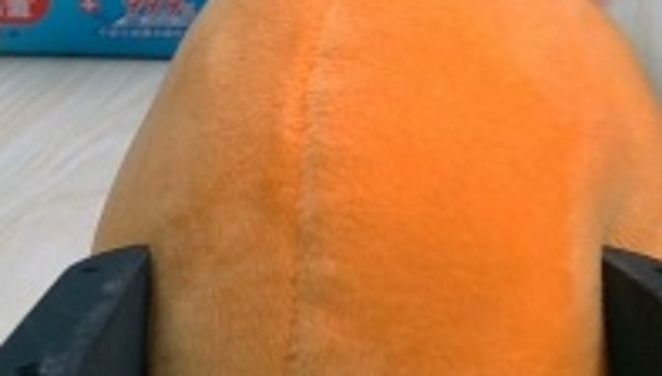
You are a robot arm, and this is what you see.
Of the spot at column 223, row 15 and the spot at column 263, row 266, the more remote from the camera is the spot at column 223, row 15.
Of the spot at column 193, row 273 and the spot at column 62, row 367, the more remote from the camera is the spot at column 193, row 273.
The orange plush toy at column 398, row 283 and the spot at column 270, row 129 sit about 23mm from each other.
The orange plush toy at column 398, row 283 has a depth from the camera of 79mm.
